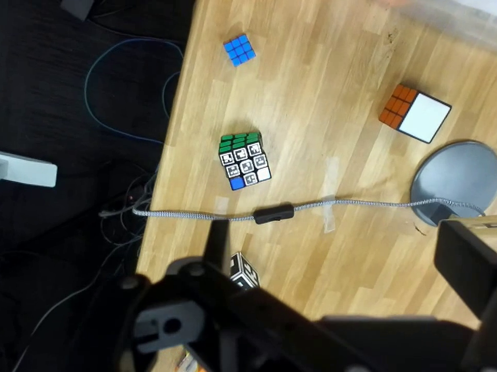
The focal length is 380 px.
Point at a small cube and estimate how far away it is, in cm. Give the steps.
Position in the image: (414, 114)
Endpoints: (388, 100), (440, 126)
Span in the image = sqrt((440 - 388)**2 + (126 - 100)**2) = 58 px
Real span ~ 7.6 cm
Depth = focal length * real span / span in the image = 380 * 7.6 / 58 = 49.8 cm
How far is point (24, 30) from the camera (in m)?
1.062
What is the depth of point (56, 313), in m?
1.437
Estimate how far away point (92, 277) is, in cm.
140.5
